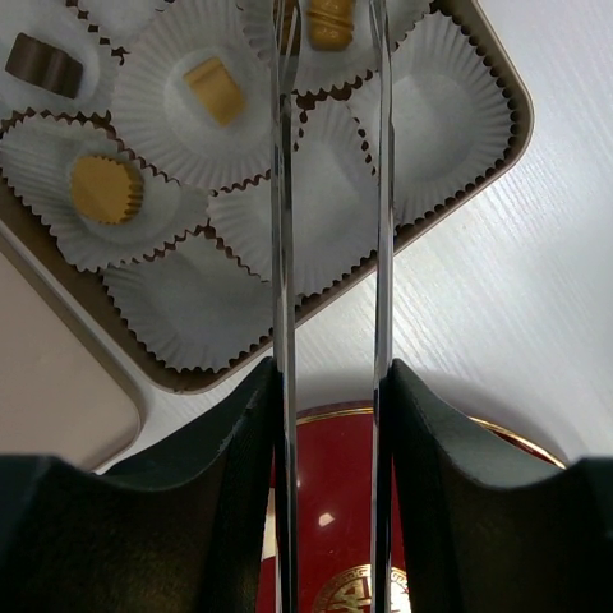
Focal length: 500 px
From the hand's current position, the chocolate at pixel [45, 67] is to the left.
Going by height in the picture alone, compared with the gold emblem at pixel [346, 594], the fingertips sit higher.
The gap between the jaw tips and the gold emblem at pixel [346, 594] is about 21.8 cm.
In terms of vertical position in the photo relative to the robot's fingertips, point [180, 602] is further down.
